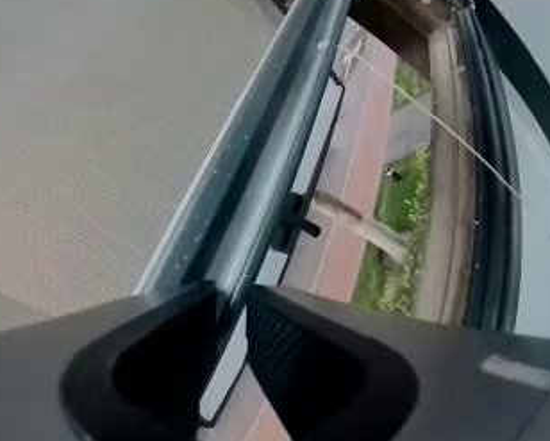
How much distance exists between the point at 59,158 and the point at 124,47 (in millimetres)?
189

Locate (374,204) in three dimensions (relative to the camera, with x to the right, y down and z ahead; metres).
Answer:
(1.933, -0.269, 5.250)

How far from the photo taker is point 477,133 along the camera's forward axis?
275mm

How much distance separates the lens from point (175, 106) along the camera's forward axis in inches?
14.59

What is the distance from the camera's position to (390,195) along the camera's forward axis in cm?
520.0

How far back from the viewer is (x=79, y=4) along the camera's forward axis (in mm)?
235

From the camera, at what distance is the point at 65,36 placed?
234 mm

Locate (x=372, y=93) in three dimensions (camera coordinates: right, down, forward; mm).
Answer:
(2311, -2780, 5616)

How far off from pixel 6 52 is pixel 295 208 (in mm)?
546

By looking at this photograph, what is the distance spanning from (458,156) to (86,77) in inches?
20.12

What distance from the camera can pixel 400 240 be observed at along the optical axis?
14.974 ft

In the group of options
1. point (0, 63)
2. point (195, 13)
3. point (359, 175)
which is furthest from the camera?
point (359, 175)

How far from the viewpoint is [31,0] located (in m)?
0.187

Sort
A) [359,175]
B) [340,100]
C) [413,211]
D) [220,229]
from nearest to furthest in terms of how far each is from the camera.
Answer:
[220,229] < [340,100] < [413,211] < [359,175]

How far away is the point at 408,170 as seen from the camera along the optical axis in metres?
5.047

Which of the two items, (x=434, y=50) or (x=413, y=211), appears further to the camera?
(x=413, y=211)

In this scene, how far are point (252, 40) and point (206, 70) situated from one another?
0.149m

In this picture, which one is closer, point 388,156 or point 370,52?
point 370,52

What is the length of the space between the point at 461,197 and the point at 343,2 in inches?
10.09

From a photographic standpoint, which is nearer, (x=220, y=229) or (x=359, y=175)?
(x=220, y=229)

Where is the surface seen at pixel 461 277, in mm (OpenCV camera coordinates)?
(192, 65, 264)

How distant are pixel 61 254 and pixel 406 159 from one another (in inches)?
230.25

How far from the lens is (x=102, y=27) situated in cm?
26.7
